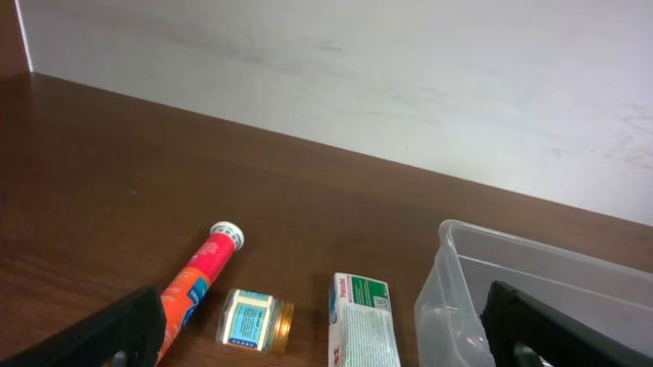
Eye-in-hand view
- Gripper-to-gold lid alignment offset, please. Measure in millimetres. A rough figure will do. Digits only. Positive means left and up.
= (31, -124)
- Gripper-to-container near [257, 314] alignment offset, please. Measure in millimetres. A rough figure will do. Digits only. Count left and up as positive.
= (50, -118)
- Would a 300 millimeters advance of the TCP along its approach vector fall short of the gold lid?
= No
